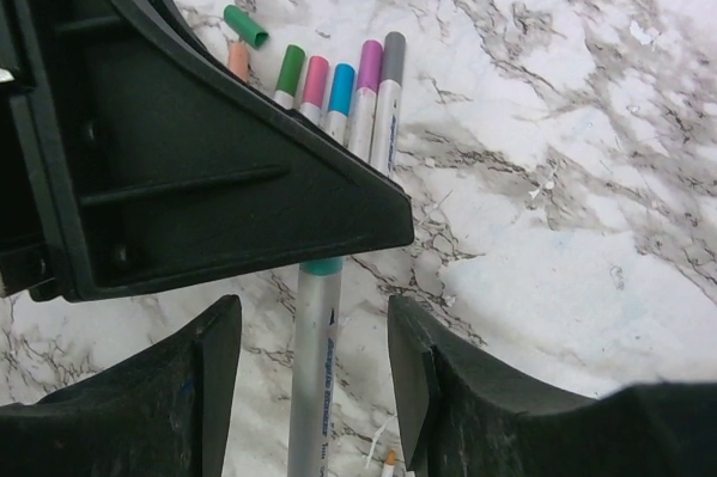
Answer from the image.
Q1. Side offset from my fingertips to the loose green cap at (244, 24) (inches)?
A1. Left by 1.8 in.

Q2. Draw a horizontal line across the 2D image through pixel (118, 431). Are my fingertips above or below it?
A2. Above.

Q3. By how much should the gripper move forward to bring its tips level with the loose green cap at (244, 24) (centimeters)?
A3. 21.1 cm.

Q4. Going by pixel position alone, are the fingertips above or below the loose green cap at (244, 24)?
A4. Below.

